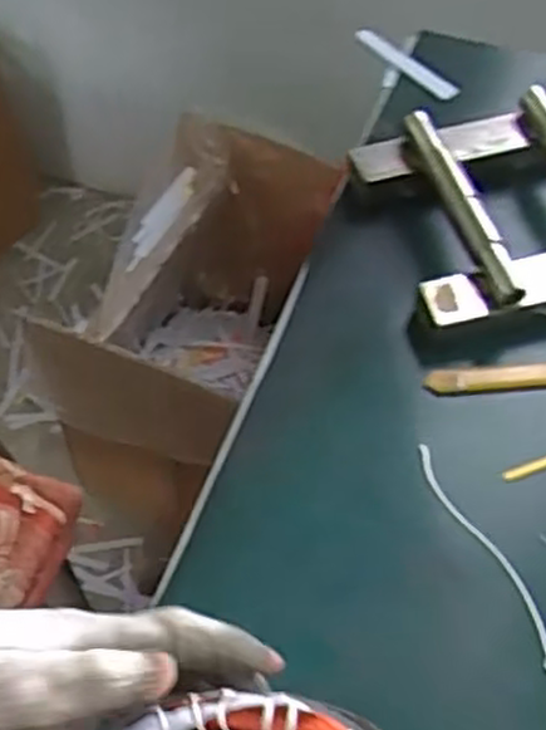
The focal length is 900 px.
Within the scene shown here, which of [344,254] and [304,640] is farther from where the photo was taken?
[344,254]

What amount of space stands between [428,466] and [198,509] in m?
0.147

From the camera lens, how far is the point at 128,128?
5.375ft

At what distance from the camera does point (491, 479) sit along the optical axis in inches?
22.11

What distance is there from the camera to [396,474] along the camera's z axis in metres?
0.565

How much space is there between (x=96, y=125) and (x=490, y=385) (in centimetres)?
120.4

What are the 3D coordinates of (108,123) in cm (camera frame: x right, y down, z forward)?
(-28.8, -41.2, 163.4)

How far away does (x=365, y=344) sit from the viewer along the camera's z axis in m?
0.629

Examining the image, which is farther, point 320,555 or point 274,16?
point 274,16

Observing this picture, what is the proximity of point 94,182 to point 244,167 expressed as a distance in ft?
1.912

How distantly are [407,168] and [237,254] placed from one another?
598 millimetres

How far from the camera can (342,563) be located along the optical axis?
0.527 meters

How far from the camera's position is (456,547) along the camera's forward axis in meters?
0.530

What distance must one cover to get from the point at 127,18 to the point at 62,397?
28.15 inches

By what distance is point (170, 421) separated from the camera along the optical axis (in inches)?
40.42

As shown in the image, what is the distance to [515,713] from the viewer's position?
47.0 cm

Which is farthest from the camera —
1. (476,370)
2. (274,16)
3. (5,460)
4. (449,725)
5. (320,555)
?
(274,16)

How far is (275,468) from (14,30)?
3.891 ft

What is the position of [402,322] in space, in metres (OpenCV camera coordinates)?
(0.088, -0.027, 0.638)

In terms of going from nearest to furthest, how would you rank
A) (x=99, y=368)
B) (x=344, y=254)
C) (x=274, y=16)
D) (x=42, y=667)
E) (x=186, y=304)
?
(x=42, y=667)
(x=344, y=254)
(x=99, y=368)
(x=186, y=304)
(x=274, y=16)

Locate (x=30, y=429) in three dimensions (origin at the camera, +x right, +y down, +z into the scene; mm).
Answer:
(-384, 101, 1410)

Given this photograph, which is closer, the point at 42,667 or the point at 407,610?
the point at 42,667

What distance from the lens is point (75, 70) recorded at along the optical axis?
1.559 metres
